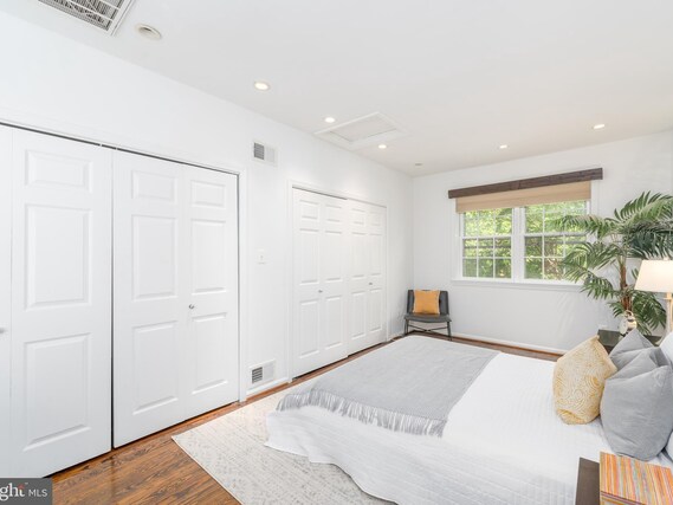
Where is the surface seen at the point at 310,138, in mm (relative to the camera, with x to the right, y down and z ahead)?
(-274, -1223, 3587)

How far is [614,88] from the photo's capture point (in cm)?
251

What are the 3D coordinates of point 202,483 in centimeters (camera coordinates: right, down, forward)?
(-75, 130, 191)

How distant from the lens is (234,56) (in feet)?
7.34

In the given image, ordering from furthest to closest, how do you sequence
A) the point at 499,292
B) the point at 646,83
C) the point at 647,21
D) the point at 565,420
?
1. the point at 499,292
2. the point at 646,83
3. the point at 647,21
4. the point at 565,420

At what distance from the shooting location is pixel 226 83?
258 cm

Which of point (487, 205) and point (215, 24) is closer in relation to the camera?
point (215, 24)

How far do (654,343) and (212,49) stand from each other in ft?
13.6

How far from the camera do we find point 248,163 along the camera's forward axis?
9.87ft

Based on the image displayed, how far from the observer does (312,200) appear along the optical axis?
12.0 feet

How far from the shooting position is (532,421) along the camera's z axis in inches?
61.1

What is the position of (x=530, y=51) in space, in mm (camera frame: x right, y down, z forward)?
(1250, -1293, 2087)

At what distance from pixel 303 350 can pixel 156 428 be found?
1.46 meters

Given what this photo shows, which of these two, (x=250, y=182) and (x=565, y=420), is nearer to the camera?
(x=565, y=420)

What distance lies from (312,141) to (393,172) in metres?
1.70

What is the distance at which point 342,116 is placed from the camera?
10.2ft

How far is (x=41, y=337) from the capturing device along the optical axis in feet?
6.50

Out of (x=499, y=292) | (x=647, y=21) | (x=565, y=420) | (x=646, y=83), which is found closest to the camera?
(x=565, y=420)

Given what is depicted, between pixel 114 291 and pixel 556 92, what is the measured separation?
3.60 m

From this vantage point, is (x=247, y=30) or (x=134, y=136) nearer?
(x=247, y=30)

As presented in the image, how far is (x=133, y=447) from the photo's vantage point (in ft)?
7.46

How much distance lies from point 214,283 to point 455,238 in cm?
358

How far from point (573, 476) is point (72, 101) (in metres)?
3.18
